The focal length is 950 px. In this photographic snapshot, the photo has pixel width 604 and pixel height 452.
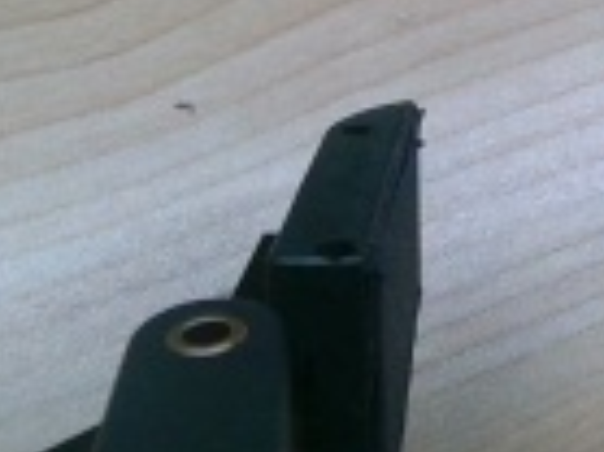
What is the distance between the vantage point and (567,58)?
149mm

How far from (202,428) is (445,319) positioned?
0.072m

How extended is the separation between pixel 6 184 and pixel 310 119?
43 millimetres

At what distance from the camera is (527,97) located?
0.147 meters

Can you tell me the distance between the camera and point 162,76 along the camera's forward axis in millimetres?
149

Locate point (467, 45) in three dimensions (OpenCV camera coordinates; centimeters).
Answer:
(2.7, -2.9, 15.1)

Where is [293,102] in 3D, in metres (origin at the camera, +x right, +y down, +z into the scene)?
(-0.001, -0.019, 0.147)

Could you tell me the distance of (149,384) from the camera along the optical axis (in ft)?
0.225

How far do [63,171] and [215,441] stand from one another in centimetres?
8.7

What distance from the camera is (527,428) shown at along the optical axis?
125 millimetres

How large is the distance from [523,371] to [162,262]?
52 mm

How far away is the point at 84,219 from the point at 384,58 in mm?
51

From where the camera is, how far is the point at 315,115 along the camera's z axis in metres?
0.146

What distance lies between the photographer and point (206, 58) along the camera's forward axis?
0.493ft

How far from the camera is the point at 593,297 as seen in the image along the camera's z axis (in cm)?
13.2

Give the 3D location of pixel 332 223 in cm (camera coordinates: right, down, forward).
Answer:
(0.3, 0.0, 8.0)

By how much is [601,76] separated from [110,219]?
7.9 cm

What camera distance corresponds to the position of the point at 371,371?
0.076 m
